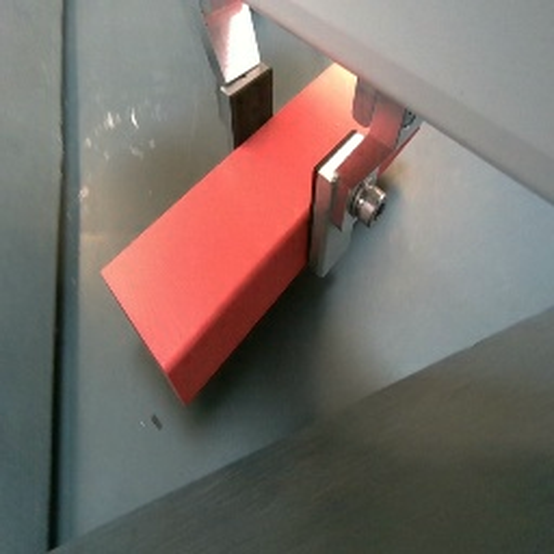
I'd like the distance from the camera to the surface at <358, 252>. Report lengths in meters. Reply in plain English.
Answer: In this image, the depth of the surface at <358, 252> is roughly 0.160 m.
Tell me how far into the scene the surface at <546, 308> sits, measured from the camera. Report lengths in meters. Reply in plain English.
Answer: In this image, the depth of the surface at <546, 308> is roughly 0.143 m.
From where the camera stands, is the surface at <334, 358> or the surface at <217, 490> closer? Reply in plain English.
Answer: Of the surface at <334, 358> and the surface at <217, 490>, the shallower in depth is the surface at <217, 490>.
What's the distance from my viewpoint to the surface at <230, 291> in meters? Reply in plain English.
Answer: By my estimate, the surface at <230, 291> is 0.117 m from the camera.
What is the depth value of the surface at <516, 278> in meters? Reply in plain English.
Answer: The range from the camera to the surface at <516, 278> is 0.151 m.
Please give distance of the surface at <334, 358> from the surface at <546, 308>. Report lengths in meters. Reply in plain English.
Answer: The actual distance between the surface at <334, 358> and the surface at <546, 308> is close to 0.094 m.
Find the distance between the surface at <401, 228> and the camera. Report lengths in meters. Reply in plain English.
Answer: From where the picture was taken, the surface at <401, 228> is about 0.166 m away.
